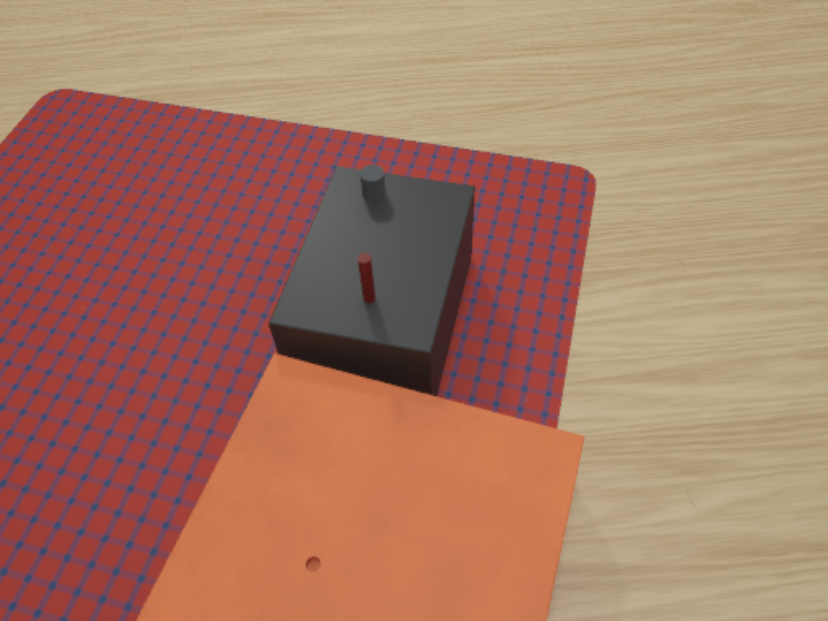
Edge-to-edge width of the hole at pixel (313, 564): 0.005 meters
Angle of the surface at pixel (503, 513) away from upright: 90 degrees
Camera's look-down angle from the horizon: 53 degrees
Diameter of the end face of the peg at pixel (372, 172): 0.010 meters
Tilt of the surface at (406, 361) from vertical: 0 degrees
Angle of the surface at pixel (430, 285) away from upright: 90 degrees
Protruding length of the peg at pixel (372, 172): 0.012 meters
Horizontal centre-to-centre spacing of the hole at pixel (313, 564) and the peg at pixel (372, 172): 0.156 meters
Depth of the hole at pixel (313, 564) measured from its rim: 0.004 meters
